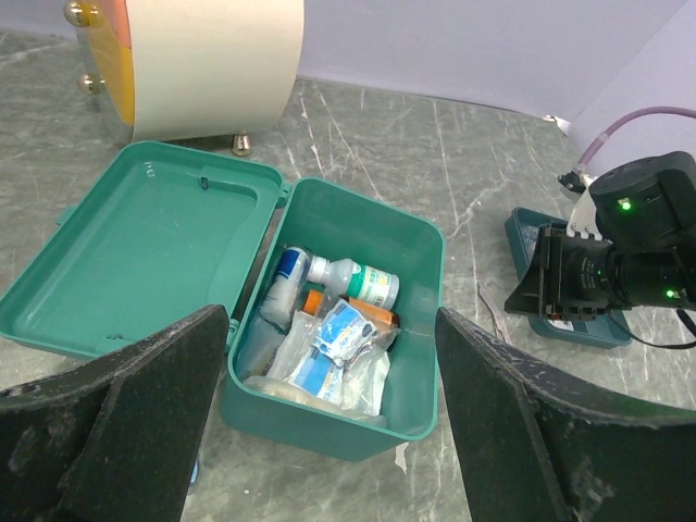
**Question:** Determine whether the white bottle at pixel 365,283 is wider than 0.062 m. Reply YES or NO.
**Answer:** NO

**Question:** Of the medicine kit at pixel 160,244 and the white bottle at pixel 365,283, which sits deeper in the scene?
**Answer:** The white bottle

